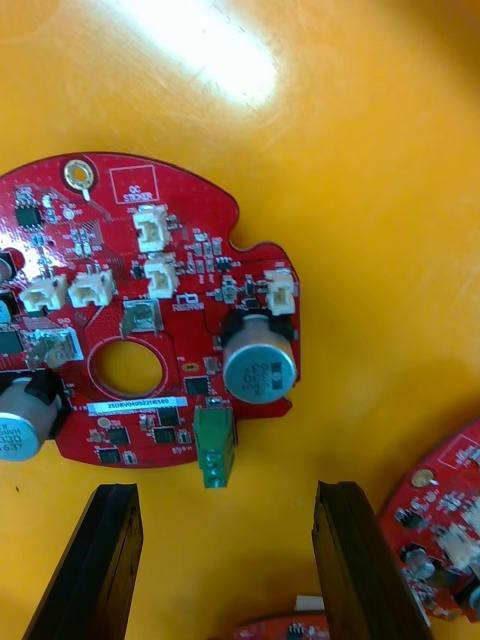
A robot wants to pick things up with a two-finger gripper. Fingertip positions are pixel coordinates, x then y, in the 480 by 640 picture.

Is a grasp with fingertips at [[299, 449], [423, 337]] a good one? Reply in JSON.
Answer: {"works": false, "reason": "misses"}

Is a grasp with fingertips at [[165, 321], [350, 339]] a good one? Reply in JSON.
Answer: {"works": true}

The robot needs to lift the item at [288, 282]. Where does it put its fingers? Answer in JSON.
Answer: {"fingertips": [[206, 282], [324, 372]]}

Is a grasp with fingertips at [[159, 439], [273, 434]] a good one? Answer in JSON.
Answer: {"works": true}

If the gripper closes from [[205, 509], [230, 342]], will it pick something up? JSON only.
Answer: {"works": false, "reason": "blocked"}

